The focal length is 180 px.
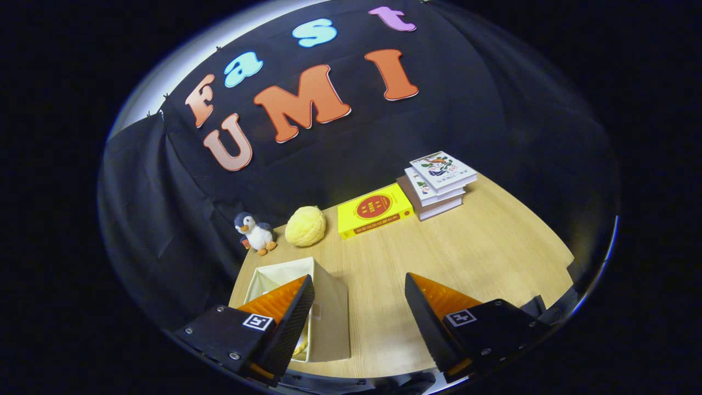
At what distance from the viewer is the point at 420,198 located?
1.697 ft

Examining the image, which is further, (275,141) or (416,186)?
(275,141)

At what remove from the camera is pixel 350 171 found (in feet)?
2.572

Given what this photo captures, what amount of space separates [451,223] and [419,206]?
0.379 feet

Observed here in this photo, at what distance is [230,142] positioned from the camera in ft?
2.150

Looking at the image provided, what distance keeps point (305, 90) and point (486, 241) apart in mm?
846

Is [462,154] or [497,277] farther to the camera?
[462,154]

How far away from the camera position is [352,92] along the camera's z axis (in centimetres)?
57.2

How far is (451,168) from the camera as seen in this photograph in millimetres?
531

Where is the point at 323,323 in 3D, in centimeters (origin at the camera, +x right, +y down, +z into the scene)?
(-5.5, 22.3, 22.8)

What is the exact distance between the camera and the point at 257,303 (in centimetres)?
9.3

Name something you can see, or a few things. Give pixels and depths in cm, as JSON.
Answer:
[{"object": "cream fabric box", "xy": [329, 318], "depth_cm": 25.7}, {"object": "yellow book", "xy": [374, 210], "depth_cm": 59.5}, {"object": "round yellow plush", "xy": [305, 225], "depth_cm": 58.6}, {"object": "small penguin plush", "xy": [255, 232], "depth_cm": 65.5}]

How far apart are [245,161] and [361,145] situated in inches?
21.77

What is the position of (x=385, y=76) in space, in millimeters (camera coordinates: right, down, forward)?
(110, -578, 527)

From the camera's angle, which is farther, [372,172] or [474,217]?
[372,172]

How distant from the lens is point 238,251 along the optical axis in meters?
0.907

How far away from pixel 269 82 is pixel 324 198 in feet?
2.260

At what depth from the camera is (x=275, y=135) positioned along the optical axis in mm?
663
